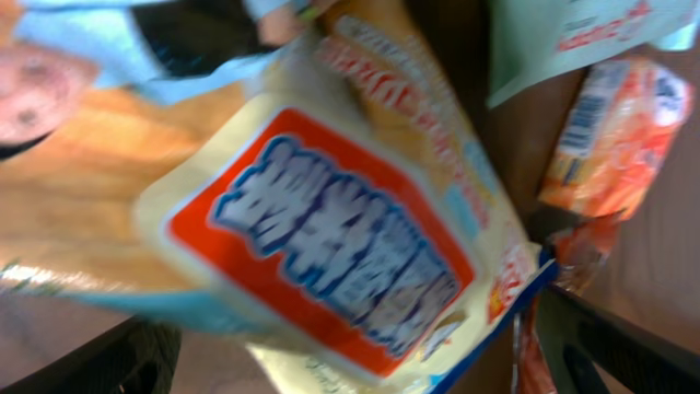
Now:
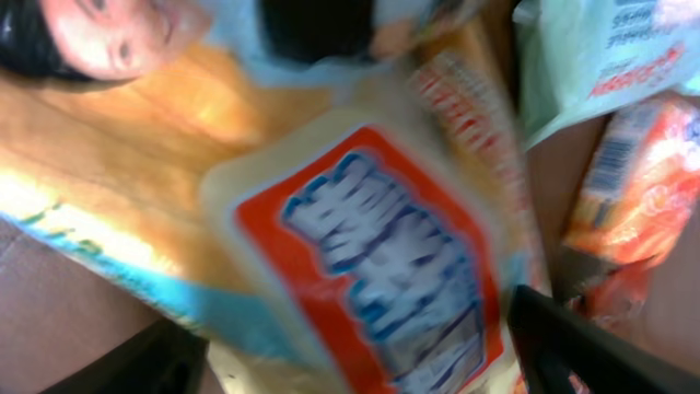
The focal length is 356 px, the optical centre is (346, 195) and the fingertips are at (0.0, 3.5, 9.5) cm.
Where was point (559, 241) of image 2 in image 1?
[535, 197]
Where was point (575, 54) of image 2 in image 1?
[537, 10]
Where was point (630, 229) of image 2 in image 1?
[598, 183]
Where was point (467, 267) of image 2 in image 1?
[399, 215]
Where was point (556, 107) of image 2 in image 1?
[520, 64]
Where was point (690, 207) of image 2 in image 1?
[659, 163]
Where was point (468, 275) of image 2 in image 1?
[404, 221]
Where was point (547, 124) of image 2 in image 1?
[513, 81]
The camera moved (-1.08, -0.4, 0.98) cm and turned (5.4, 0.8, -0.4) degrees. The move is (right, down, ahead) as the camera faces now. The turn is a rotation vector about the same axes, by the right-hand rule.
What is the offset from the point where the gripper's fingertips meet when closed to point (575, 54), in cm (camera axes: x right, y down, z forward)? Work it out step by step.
Same point in image 1: (537, 10)
Lens distortion: small
Corrected for the turn = (537, 10) rotated by (-5.4, -0.8, 0.4) degrees = (524, 53)
Disparity in x = 524 − 575 = -51 px
Pixels from centre = 524 − 346 = 178 px
Depth = (focal length × move right − pixels from centre × move ahead) / disparity = (356 × (-1.08) − 178 × 0.98) / (-51) = (-384.48 − 174.44) / (-51) = -558.92 / (-51) = 11.0 cm
Right of the camera = (x − centre x) × depth / focal length = (575 − 346) × 11.0 / 356 = 7.1 cm
Down from the camera = (y − centre y) × depth / focal length = (54 − 195) × 11.0 / 356 = -4.4 cm
Offset = (right, down, depth) − fingertips = (7.1, -4.4, 11.0) − (0.0, 3.5, 9.5) = (7.1, -7.9, 1.5) cm
Between the fingers? no
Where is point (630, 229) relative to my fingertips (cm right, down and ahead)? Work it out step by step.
Same point in image 1: (598, 183)
Lens distortion: small
Corrected for the turn = (598, 183) rotated by (-5.4, -0.8, 0.4) degrees = (591, 218)
Disparity in x = 591 − 630 = -39 px
Pixels from centre = 591 − 346 = 245 px
Depth = (focal length × move right − pixels from centre × move ahead) / disparity = (356 × (-1.08) − 245 × 0.98) / (-39) = (-384.48 − 240.1) / (-39) = -624.58 / (-39) = 16.0 cm
Right of the camera = (x − centre x) × depth / focal length = (630 − 346) × 16.0 / 356 = 12.8 cm
Down from the camera = (y − centre y) × depth / focal length = (229 − 195) × 16.0 / 356 = 1.5 cm
Offset = (right, down, depth) − fingertips = (12.8, 1.5, 16.0) − (0.0, 3.5, 9.5) = (12.8, -2.0, 6.5) cm
Between the fingers? no
